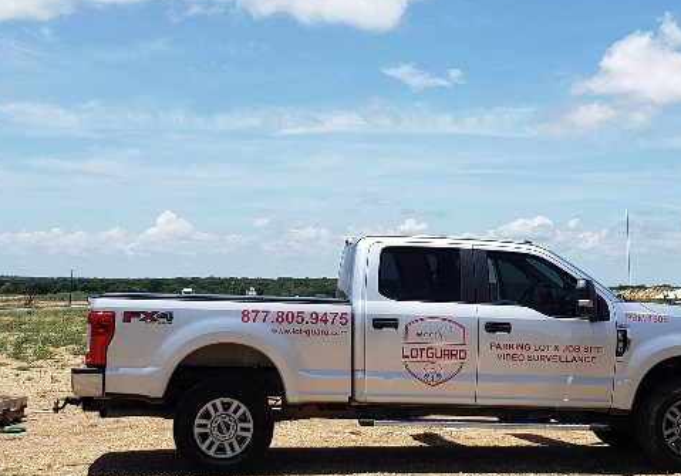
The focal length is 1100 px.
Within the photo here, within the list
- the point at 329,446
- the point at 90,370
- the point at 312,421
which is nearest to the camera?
the point at 90,370

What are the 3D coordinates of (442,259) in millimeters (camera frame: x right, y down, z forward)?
(1052, 220, 11639)

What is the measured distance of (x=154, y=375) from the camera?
1080 centimetres

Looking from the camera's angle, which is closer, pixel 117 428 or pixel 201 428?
pixel 201 428

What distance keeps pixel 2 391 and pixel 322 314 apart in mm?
10699

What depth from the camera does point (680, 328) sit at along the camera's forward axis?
11807mm

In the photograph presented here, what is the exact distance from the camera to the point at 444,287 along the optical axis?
38.0 ft

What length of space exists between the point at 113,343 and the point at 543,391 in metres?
4.38

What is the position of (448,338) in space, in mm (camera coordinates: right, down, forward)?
(1074, 1016, 11320)

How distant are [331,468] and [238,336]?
1.73m

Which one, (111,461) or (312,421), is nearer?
(111,461)

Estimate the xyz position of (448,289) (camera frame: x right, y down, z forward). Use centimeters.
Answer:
(110, 53, 1157)

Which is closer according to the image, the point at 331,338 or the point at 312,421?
the point at 331,338

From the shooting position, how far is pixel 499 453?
1250cm

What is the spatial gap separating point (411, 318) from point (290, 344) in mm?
1261

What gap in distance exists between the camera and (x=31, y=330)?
43.1 meters

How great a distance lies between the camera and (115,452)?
12.3 metres

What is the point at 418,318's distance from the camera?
11325 mm

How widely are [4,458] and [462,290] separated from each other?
5.34 m

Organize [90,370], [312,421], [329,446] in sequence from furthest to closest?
[312,421] > [329,446] > [90,370]

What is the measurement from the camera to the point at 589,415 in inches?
459

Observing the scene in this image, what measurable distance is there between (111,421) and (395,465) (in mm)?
5164

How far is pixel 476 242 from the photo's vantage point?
1172cm
